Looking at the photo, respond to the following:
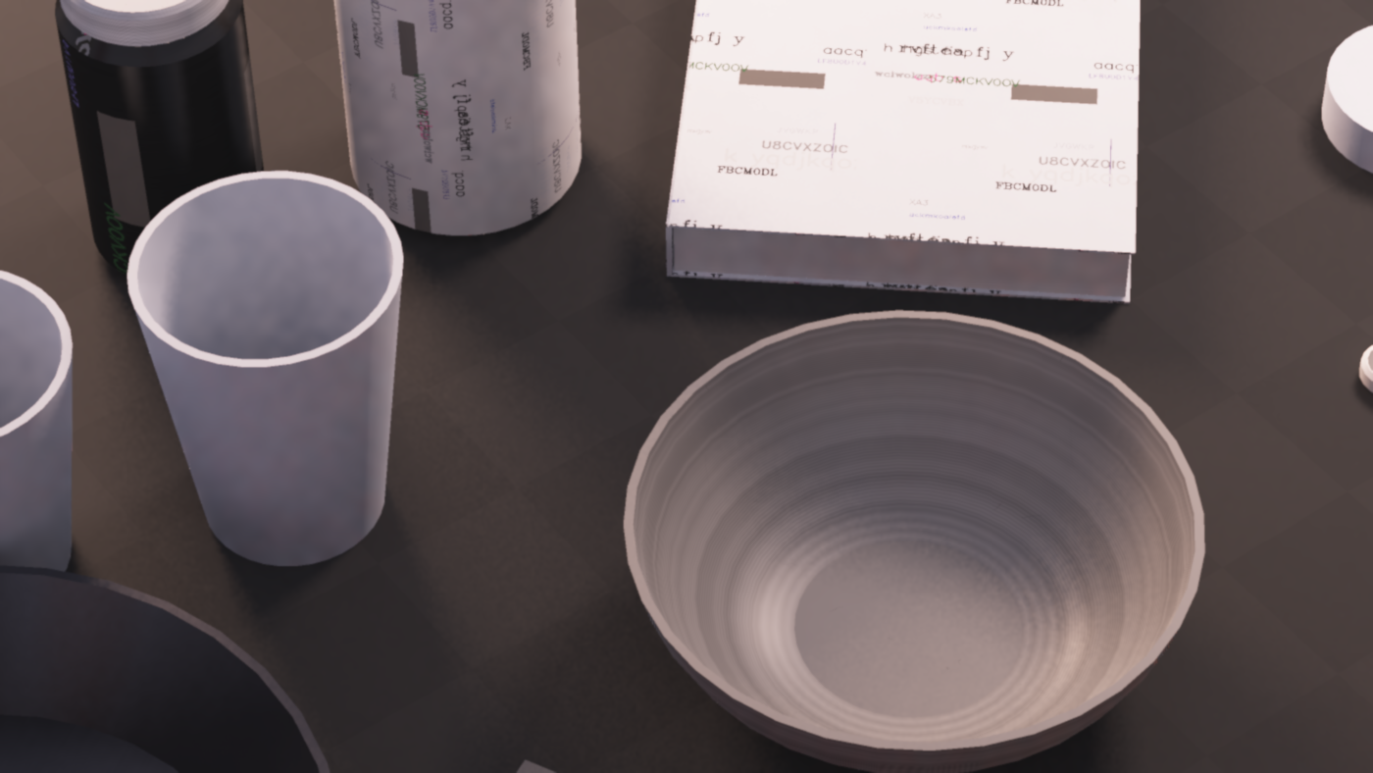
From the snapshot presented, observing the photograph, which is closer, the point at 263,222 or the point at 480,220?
the point at 263,222

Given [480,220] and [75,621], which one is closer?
[75,621]

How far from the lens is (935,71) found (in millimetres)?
1382

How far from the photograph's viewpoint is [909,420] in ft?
4.160

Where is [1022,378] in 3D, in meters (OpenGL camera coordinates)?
(0.109, 0.003, -1.256)

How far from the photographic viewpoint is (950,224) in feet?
4.360

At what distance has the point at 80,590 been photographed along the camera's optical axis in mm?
1197

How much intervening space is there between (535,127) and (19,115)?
20.7 cm

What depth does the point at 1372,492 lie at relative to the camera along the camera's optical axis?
1.277 meters

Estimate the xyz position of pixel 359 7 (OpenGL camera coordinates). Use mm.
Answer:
(-110, 127, -1293)

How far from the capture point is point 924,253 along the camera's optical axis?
1331mm

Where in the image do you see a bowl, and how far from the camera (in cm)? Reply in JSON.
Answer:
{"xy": [913, 540], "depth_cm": 125.9}

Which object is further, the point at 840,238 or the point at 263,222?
the point at 840,238

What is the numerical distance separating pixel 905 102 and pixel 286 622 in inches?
11.84

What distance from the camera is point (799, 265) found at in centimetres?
134.1

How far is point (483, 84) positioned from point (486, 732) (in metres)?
0.230

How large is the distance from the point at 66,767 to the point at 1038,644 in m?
0.309

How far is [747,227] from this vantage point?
1.329m
